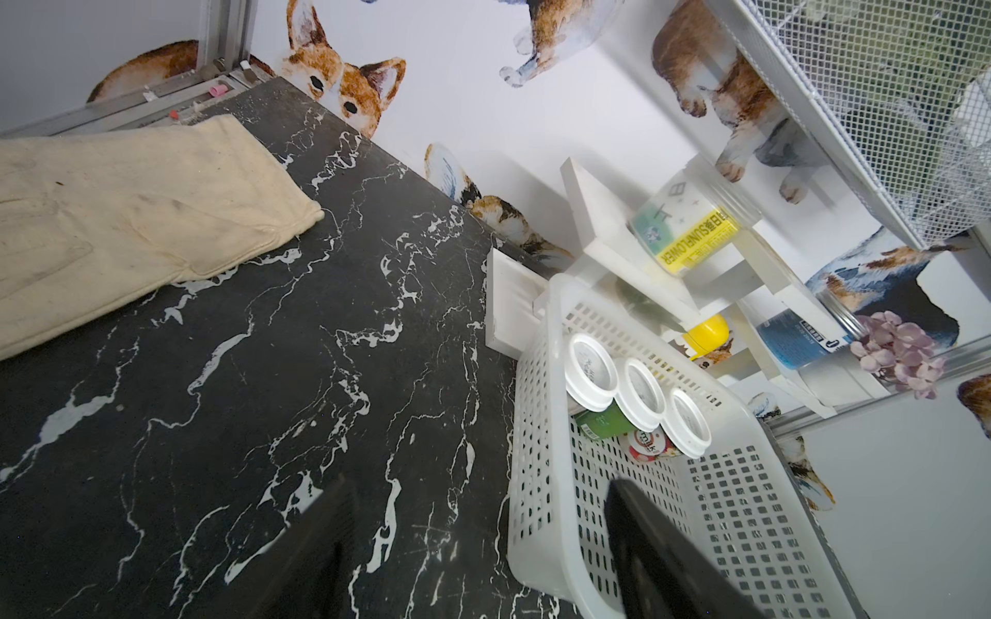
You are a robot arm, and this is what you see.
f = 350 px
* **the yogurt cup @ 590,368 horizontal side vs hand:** right
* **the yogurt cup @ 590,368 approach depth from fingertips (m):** 0.208
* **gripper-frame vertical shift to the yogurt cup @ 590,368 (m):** down by 0.115
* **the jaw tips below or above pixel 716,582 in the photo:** above
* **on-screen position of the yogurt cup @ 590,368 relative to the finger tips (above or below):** above
